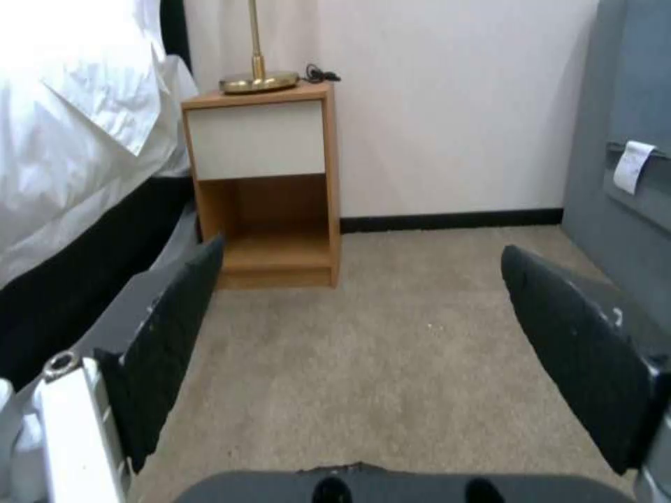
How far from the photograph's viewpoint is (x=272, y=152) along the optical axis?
92.3cm

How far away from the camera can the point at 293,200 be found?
4.162ft

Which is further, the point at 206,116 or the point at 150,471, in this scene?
the point at 206,116

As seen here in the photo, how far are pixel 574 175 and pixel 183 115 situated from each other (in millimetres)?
1258

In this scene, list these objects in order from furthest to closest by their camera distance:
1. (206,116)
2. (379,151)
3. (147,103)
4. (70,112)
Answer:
1. (379,151)
2. (206,116)
3. (147,103)
4. (70,112)

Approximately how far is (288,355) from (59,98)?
58.5cm

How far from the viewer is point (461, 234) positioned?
1250 millimetres

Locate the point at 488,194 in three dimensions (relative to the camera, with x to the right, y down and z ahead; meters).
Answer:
(0.559, -0.151, 1.250)

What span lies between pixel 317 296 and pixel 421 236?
1.535ft

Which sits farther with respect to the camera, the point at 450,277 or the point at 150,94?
the point at 450,277

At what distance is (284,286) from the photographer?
1.057m

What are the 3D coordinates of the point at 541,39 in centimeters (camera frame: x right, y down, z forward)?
(65.9, -50.6, 108.6)

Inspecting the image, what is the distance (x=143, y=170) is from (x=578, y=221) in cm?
129.7

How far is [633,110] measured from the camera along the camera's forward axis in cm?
98.9

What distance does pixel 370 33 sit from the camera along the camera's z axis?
112.4 centimetres

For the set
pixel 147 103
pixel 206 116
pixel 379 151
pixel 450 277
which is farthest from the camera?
pixel 379 151

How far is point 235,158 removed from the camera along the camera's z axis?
935 millimetres

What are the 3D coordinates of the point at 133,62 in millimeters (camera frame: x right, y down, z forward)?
(-389, -270, 648)

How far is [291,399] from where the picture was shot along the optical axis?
727mm

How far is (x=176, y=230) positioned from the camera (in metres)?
0.938

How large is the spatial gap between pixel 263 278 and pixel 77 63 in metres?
0.603

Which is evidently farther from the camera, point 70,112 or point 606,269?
point 606,269

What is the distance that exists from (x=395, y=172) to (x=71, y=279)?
984 millimetres
